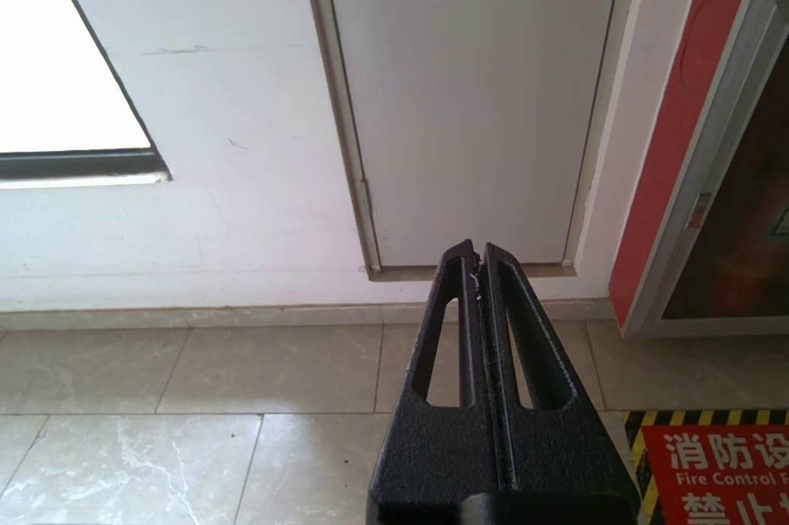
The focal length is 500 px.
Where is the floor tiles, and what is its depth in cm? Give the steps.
Pixel: (173, 427)
Endpoints: (8, 483), (250, 461)
Apparent span = √((250 - 8)² + (483 - 461)²) = 243 px
Physical span ≈ 60.6 cm
Depth = focal length · physical span / apparent span = 500 · 60.6 / 243 = 124.7 cm
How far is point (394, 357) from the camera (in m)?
1.397
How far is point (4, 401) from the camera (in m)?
1.371
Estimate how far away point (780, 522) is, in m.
1.064
